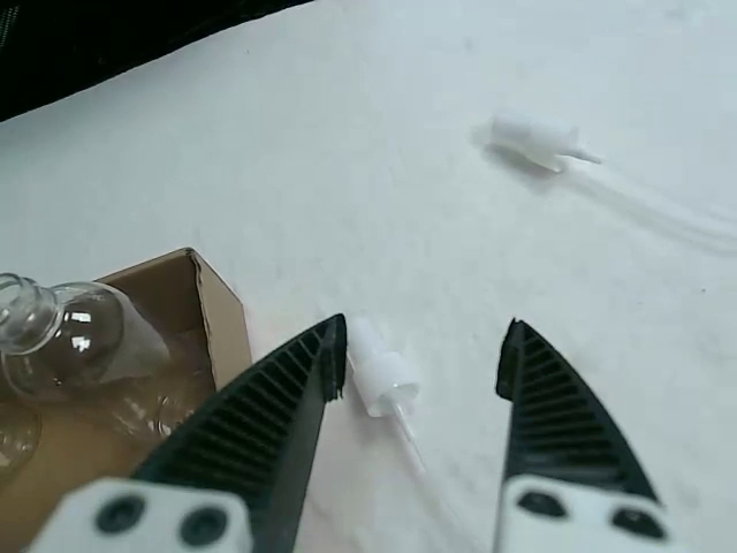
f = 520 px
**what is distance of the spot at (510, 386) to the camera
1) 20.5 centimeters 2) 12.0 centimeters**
2) 12.0 centimeters

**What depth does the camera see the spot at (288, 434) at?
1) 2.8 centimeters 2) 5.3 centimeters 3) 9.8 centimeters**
3) 9.8 centimeters

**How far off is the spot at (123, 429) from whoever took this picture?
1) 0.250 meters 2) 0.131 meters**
1) 0.250 meters

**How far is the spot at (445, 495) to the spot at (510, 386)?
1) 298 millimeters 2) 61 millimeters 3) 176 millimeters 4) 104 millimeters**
4) 104 millimeters

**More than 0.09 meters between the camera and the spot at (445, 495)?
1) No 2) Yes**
2) Yes

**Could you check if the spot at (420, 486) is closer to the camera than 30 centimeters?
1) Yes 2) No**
1) Yes

